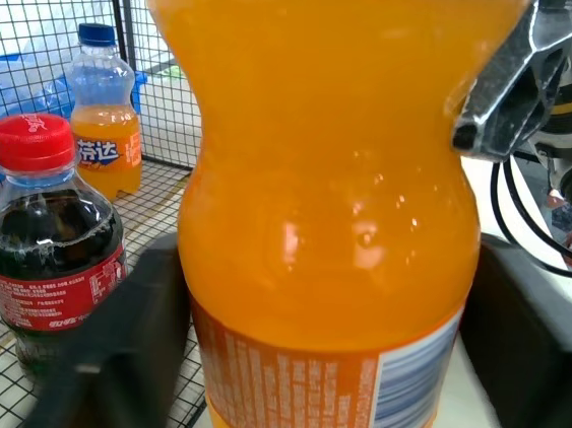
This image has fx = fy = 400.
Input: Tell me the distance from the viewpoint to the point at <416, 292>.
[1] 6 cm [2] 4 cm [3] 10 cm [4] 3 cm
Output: 1
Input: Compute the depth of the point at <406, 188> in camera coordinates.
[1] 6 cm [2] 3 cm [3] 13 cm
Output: 1
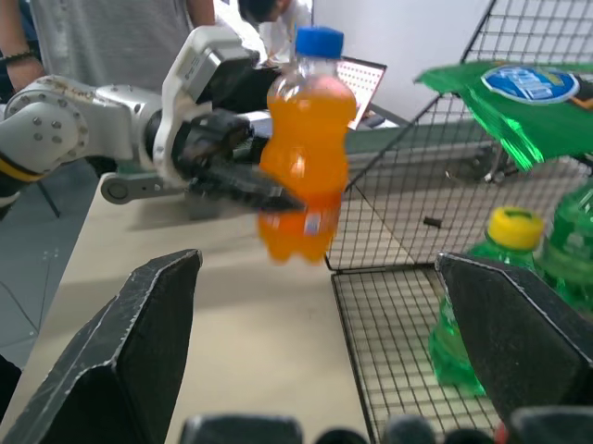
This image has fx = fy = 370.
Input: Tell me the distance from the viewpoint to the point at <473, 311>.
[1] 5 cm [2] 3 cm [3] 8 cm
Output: 3
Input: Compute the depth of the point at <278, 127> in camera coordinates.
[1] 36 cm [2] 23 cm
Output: 2
